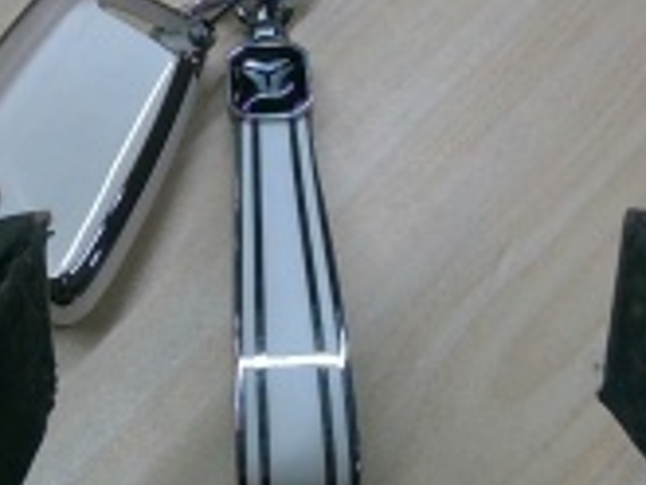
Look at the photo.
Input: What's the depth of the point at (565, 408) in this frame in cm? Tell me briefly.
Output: Close to 14.8cm.
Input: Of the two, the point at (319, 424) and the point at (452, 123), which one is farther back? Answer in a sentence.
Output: It would be the point at (452, 123).
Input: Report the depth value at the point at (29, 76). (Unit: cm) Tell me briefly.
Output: Roughly 15.5cm from the viewpoint.
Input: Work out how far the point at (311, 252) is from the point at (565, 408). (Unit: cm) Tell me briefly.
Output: Around 5.1cm.
